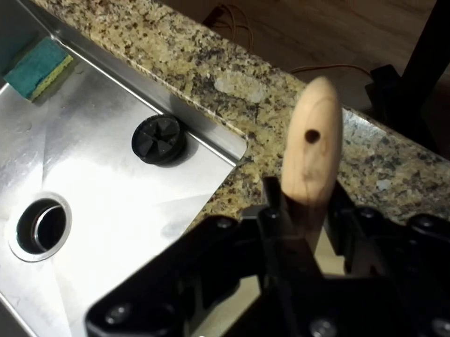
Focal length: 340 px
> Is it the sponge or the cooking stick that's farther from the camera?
The sponge.
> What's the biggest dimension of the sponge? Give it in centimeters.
~11.0 centimetres.
